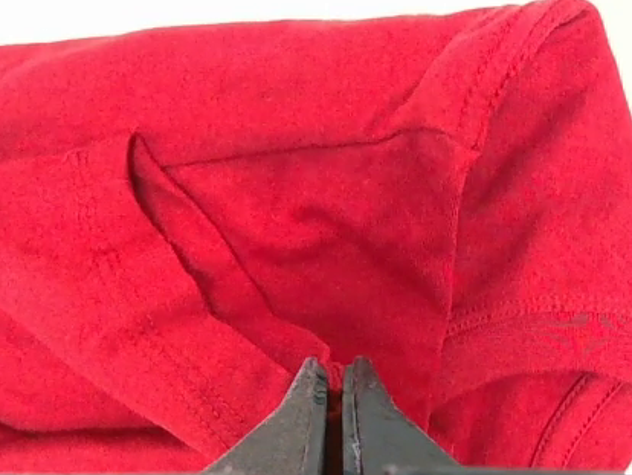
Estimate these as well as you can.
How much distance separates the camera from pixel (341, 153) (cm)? Maybe 17.8 centimetres.
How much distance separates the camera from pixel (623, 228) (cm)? Maybe 16.4 centimetres.
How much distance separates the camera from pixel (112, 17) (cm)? Maybe 21.4 centimetres.
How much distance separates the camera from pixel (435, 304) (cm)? Maybe 17.7 centimetres.
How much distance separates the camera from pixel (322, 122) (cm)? Maybe 17.5 centimetres.
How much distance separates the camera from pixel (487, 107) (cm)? Maybe 15.8 centimetres.
